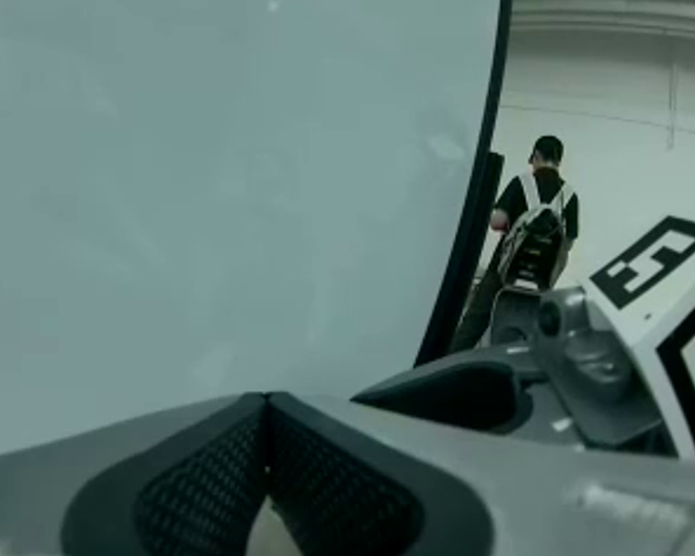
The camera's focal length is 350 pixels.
Seen from the camera, which is farther off, the point at x=151, y=315 or the point at x=88, y=209?
[1] the point at x=151, y=315 [2] the point at x=88, y=209
=> 1
Between the point at x=12, y=158 and the point at x=353, y=137, what's closest to the camera?
[1] the point at x=353, y=137 [2] the point at x=12, y=158
=> 2
Which object, the point at x=24, y=256 or the point at x=339, y=118, has more distance to the camera?
[1] the point at x=24, y=256 [2] the point at x=339, y=118
=> 2
So how far away from us is the point at x=252, y=97 in this picture?
[1] 19.2 cm [2] 13.2 cm [3] 6.2 cm [4] 9.0 cm
=> 2
